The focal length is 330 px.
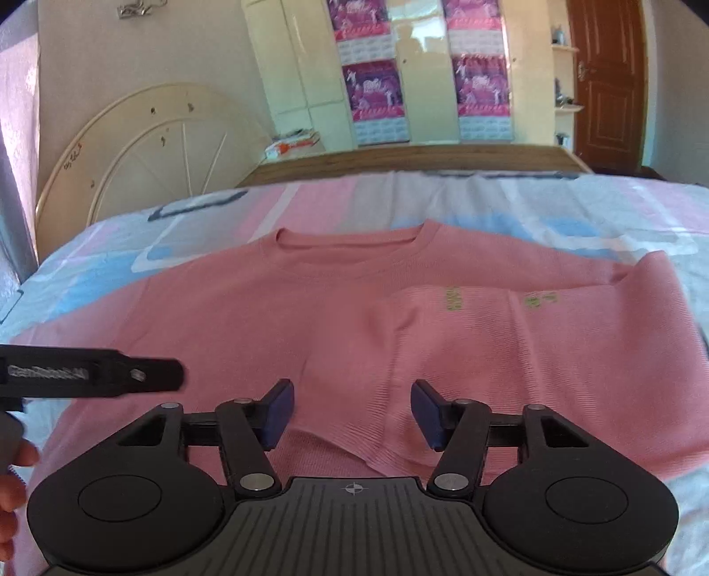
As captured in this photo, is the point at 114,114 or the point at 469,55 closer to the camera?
the point at 114,114

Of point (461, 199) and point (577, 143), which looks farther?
point (577, 143)

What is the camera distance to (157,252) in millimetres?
445

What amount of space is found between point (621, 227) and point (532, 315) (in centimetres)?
20.8

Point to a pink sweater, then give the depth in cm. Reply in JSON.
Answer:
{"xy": [275, 319], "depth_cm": 26.5}

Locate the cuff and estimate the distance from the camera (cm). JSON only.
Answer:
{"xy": [355, 448], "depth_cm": 17.0}

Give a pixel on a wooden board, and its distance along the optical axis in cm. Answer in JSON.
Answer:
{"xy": [412, 160], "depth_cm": 155.0}

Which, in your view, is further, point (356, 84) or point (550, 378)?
point (356, 84)

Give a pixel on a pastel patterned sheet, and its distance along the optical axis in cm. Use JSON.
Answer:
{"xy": [554, 208], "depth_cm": 31.8}

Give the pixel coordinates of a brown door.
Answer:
(607, 84)

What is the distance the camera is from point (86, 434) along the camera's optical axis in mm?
205

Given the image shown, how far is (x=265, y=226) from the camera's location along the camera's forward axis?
41.6cm

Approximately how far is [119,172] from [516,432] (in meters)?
1.46

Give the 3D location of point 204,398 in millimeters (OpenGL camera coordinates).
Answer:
(-108, -67, -217)

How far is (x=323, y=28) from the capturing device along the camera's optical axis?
5.449ft

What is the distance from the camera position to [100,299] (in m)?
0.38

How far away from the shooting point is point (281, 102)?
2.11 m

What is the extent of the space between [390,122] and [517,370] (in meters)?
2.36

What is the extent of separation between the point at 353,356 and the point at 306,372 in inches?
1.32

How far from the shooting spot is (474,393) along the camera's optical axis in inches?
7.27

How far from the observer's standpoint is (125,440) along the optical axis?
0.209 ft

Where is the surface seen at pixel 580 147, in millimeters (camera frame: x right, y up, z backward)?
(2077, 1441, -2180)
